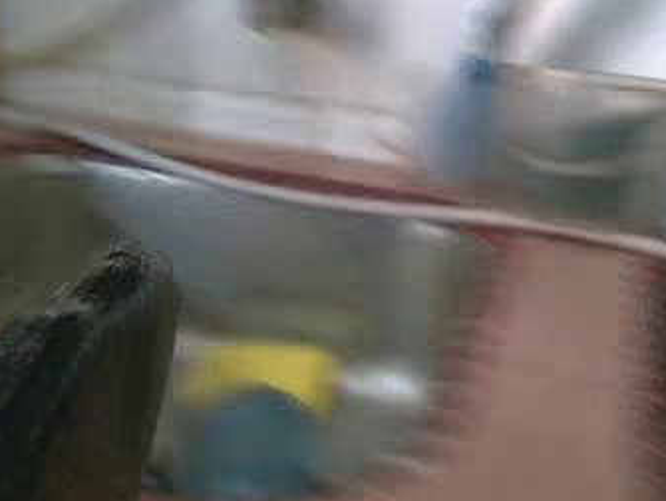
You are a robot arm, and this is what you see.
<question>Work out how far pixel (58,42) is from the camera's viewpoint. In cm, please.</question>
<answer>67.0 centimetres</answer>
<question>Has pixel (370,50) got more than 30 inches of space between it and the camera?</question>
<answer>no</answer>
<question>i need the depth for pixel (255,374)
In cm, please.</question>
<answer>56.0 centimetres</answer>
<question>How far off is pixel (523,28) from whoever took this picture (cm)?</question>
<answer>54.5 centimetres</answer>
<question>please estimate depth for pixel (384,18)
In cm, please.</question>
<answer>57.5 centimetres</answer>
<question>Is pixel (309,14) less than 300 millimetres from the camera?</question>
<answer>no</answer>
